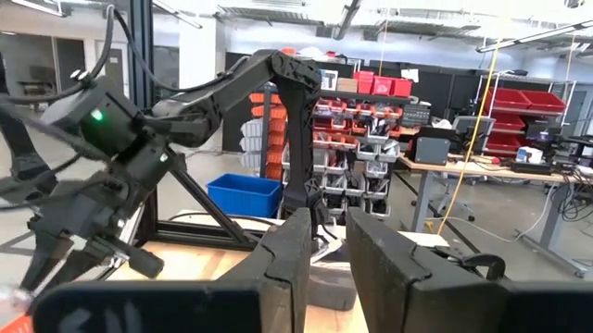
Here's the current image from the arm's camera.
how far away is point (406, 230) from the camera in this shot
A rough figure will do.
2.8 metres
how far away is point (470, 221) from the camera in this shot
A rough figure will do.
3.1 metres
how far away is point (379, 133) from the camera in this shot
A rough figure will do.
2.2 metres
how far away is point (27, 66) from the camera in this shot
A rough figure will do.
4.6 metres
how far away is point (25, 175) from the camera in this shot
A rough figure will do.
0.6 metres
